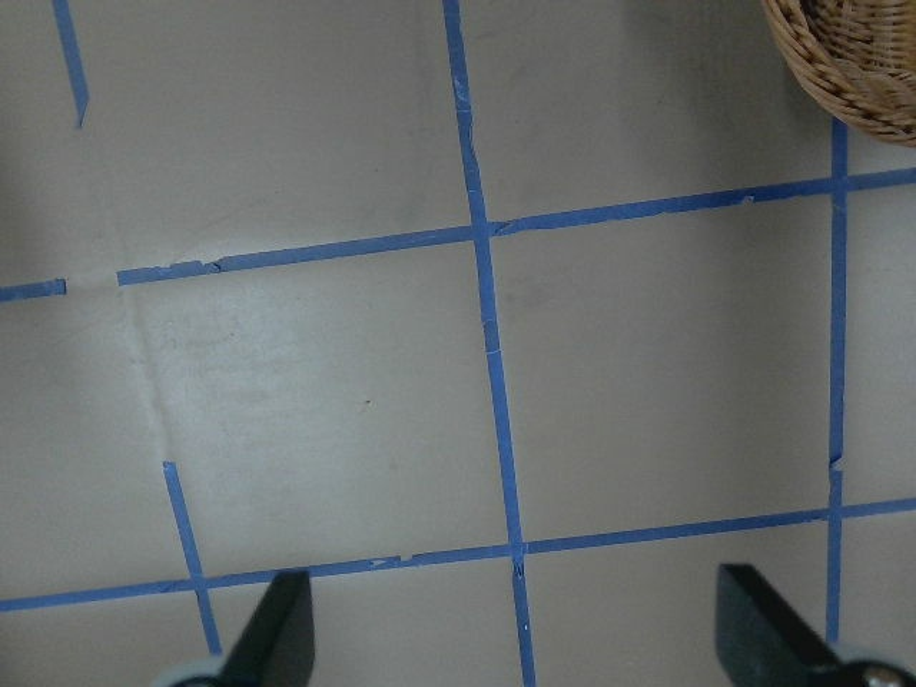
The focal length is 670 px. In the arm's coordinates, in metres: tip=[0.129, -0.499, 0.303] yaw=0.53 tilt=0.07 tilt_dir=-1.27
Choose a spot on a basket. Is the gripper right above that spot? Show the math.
Basket: pixel (848, 50)
Where the gripper would land: (485, 348)
Offset right in the image ≈ 0.223 m
Offset up in the image ≈ 0.182 m
Image right, in the arm's axes = (cos(yaw), sin(yaw)) = (cos(0.53), sin(0.53)) = (0.863, 0.506)
Image up, in the arm's axes = (-sin(yaw), cos(yaw)) = (-0.506, 0.863)
Move = offset right * image right + offset up * image up = 0.223 * (0.863, 0.506) + 0.182 * (-0.506, 0.863) = (0.100, 0.270) m
Target = tip + move = (0.129, -0.499) + (0.100, 0.270) = (0.229, -0.229) m
Distance to move = sqrt(0.100^2 + 0.270^2) = 0.288 m
Lined up (within 0.02 m)? 0.288 >= 0.02, so no
